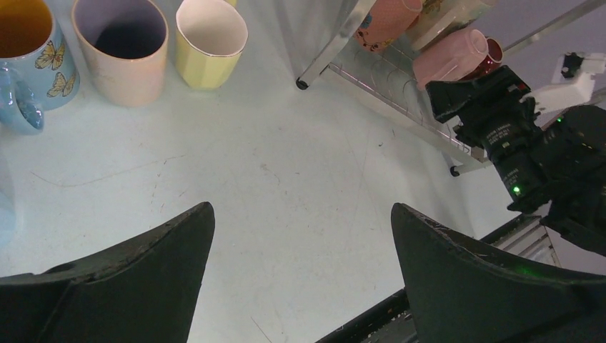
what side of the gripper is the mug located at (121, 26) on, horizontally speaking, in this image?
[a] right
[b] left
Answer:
b
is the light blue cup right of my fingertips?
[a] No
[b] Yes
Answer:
a
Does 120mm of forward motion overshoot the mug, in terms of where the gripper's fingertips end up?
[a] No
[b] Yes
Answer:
a
